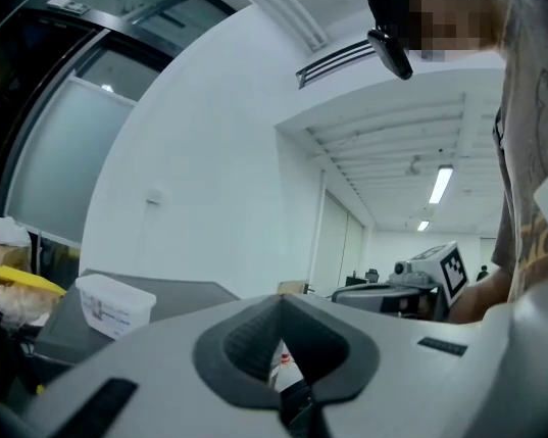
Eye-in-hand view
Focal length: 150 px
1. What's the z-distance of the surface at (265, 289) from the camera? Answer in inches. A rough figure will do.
59
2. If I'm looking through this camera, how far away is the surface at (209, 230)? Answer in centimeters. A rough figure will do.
110
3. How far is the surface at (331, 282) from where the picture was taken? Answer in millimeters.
2912
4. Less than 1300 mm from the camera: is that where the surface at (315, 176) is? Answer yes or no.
no
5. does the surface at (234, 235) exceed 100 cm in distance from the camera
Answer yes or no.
yes
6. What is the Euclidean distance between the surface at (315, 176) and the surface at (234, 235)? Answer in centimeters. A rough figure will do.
154
